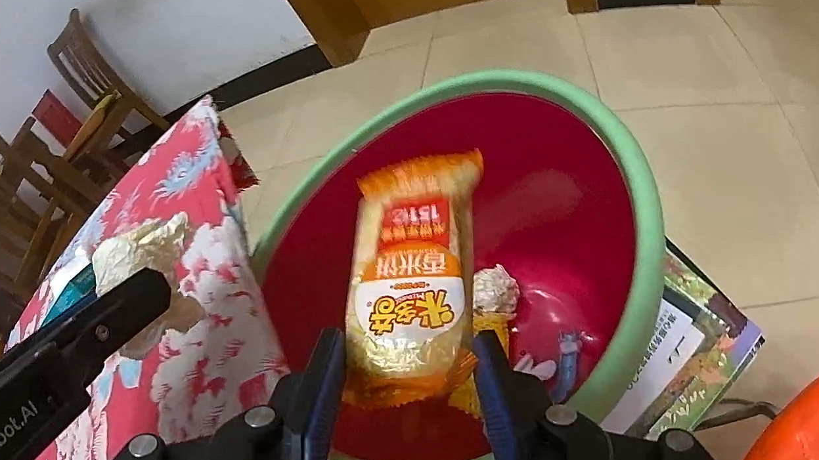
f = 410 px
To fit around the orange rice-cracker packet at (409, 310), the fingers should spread 4 cm.
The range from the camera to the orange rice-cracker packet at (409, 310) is 12 cm.
